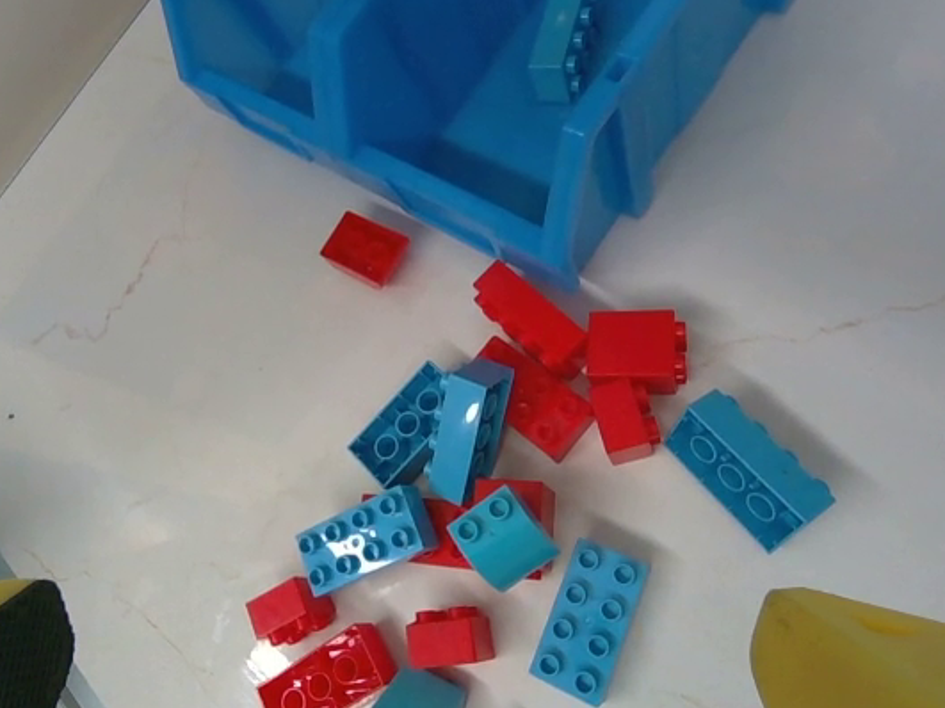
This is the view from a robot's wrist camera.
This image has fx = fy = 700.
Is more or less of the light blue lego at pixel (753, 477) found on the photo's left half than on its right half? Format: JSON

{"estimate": "less"}

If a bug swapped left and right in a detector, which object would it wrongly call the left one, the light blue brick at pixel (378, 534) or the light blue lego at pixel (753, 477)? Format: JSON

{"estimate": "the light blue lego"}

